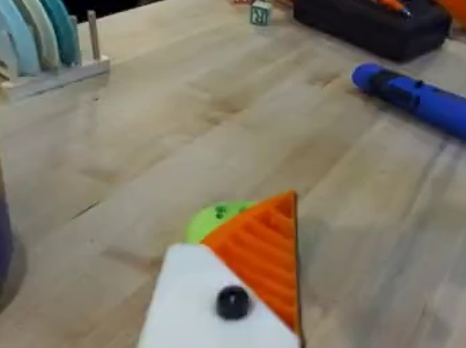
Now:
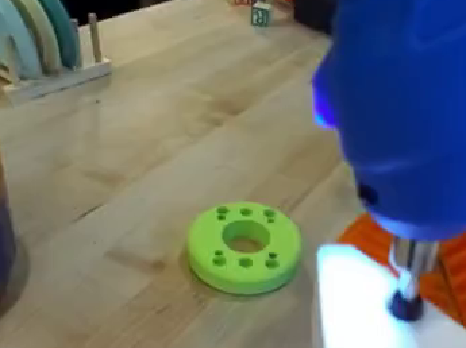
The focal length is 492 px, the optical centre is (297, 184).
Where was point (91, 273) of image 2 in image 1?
[88, 270]
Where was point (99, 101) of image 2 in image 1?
[97, 99]
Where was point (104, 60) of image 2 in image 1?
[103, 57]
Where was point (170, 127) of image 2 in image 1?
[169, 125]
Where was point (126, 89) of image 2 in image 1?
[124, 87]
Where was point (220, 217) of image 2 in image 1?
[219, 216]
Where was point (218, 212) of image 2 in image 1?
[216, 211]
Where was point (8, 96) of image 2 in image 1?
[6, 93]
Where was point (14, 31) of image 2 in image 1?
[12, 28]
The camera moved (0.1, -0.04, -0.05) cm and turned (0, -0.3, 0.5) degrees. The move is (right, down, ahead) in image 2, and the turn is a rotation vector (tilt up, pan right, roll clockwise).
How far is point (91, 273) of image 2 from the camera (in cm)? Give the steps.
Match in image 1: (88, 270)
Lens distortion: small
Corrected for the turn = (88, 270) rotated by (0, 0.3, -0.5) degrees = (92, 272)
Disparity in x = 92 - 91 = 1 px, too small to triangulate
Depth by eye ≈ 35.8 cm
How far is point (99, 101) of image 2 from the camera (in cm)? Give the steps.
Match in image 1: (97, 99)
Lens distortion: small
Corrected for the turn = (97, 99) rotated by (0, 0.3, -0.5) degrees = (99, 101)
Disparity in x = 99 - 99 = 0 px, too small to triangulate
Depth by eye ≈ 55.8 cm
